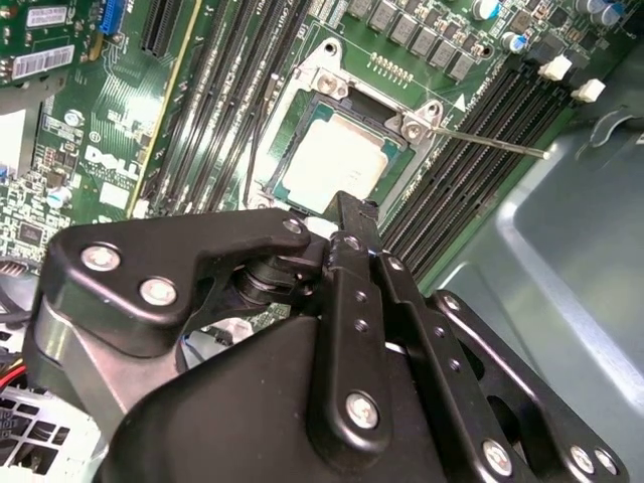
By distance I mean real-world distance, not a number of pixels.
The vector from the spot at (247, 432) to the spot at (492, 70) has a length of 18.4 cm.
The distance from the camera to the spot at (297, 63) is 17.6 cm.
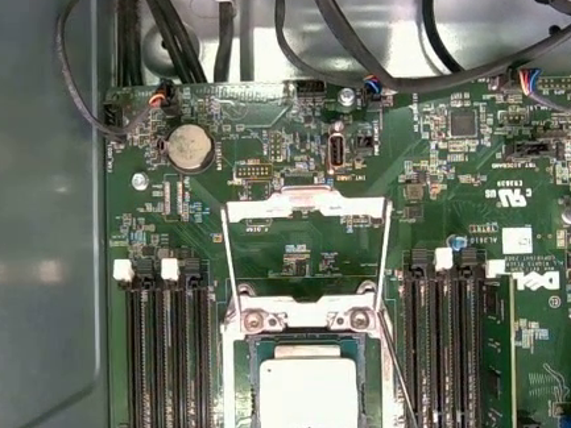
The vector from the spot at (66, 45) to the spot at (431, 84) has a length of 15.2 cm.
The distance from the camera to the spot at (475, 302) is 22.5 cm.
